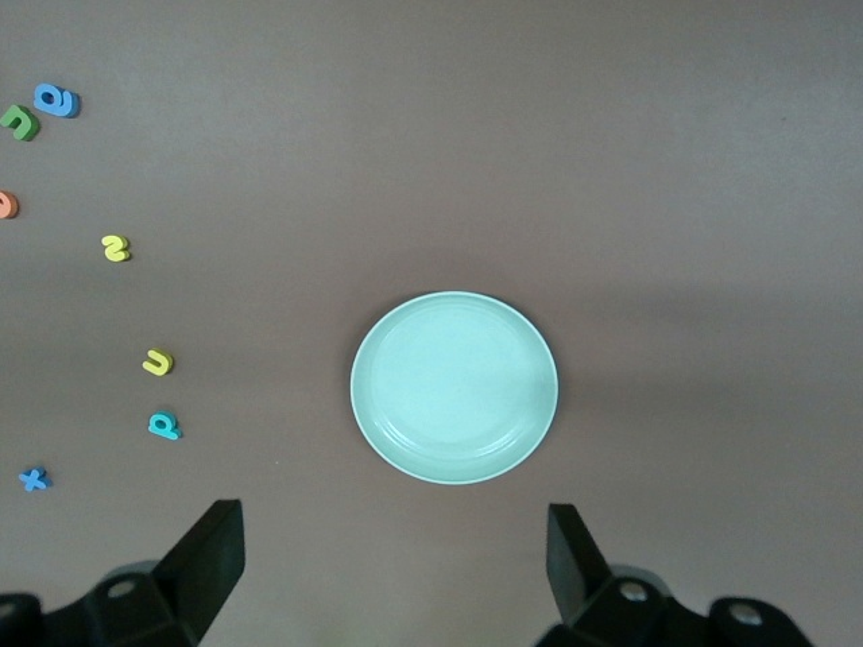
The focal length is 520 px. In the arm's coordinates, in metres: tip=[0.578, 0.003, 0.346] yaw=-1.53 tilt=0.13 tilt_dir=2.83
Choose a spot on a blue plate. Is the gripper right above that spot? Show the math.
Blue plate: pixel (453, 376)
Going straight down, the gripper lands at: (436, 304)
Error right in the image ~ 0.016 m
Error up in the image ~ -0.074 m
Image right, in the arm's axes = (cos(yaw), sin(yaw)) = (cos(-1.53), sin(-1.53)) = (0.041, -0.999)
Image up, in the arm's axes = (-sin(yaw), cos(yaw)) = (0.999, 0.041)
Move = error right * image right + error up * image up = 0.016 * (0.041, -0.999) + (-0.074) * (0.999, 0.041) = (-0.073, -0.019) m
Goal = tip + move = (0.578, 0.003) + (-0.073, -0.019) = (0.505, -0.016) m
Distance to move = sqrt((-0.073)**2 + (-0.019)**2) = 0.075 m
Lined up (within 0.02 m)? 0.075 >= 0.02, so no
